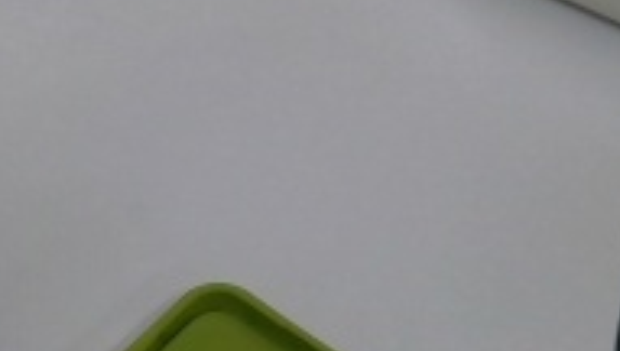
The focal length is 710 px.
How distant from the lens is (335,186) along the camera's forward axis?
28.5 cm

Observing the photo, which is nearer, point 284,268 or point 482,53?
point 284,268

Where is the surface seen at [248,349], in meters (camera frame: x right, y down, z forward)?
(-0.020, 0.055, 0.220)

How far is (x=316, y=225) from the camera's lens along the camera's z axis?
0.875ft

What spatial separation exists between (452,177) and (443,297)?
0.214 ft

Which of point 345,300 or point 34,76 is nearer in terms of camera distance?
point 345,300

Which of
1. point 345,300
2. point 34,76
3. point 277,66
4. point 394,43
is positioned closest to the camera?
point 345,300

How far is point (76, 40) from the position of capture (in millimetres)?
331

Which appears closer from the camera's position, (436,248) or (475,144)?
(436,248)

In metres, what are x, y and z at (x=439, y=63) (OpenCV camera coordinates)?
(0.063, -0.055, 0.363)

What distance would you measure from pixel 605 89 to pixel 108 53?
9.50 inches

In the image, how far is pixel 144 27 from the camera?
0.347 meters

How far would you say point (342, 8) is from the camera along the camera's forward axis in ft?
1.276

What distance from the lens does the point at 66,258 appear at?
235mm

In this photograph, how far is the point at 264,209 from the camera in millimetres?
269

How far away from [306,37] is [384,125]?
7.3 centimetres

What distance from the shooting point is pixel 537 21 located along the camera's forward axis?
407mm

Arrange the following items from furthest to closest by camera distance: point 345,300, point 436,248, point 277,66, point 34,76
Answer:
point 277,66, point 34,76, point 436,248, point 345,300

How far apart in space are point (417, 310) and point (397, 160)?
3.01 inches

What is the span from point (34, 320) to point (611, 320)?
19.5 cm

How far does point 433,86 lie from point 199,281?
0.165m

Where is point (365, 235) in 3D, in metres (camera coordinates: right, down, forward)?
(0.020, 0.022, 0.267)

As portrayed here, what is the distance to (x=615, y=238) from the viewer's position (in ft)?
0.947
